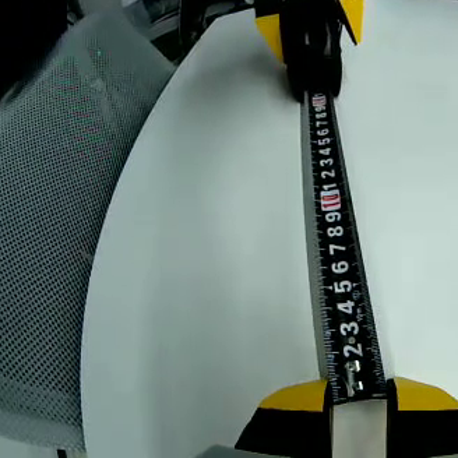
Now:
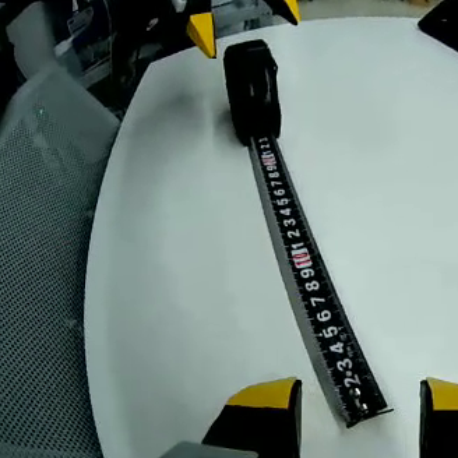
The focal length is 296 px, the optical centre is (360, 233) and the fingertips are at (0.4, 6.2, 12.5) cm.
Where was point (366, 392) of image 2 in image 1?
[367, 369]
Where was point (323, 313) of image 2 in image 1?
[342, 283]
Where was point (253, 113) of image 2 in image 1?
[311, 70]
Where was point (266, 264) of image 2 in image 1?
[293, 222]
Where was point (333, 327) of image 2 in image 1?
[349, 302]
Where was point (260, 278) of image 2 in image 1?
[282, 239]
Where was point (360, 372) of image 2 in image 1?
[368, 346]
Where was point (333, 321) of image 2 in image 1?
[351, 295]
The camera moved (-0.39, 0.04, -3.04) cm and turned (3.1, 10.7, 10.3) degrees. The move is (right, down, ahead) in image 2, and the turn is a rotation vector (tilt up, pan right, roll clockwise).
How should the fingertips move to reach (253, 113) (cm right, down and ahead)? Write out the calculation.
In image 1: (311, 70)
Lens distortion: too large to triangulate
Depth by eye ≈ 24.0 cm
Right of the camera ≈ -9.7 cm
Down from the camera ≈ -10.8 cm
Offset = (right, down, depth) - fingertips = (-9.7, -10.8, 24.0) - (0.4, 6.2, 12.5) = (-10.1, -17.0, 11.5) cm
Between the fingers? no
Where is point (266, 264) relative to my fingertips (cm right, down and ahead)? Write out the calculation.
In image 1: (293, 222)
Lens distortion: too large to triangulate
Depth by eye ≈ 18.9 cm
Right of the camera ≈ -6.3 cm
Down from the camera ≈ 2.1 cm
Offset = (right, down, depth) - fingertips = (-6.3, 2.1, 18.9) - (0.4, 6.2, 12.5) = (-6.7, -4.1, 6.4) cm
Between the fingers? no
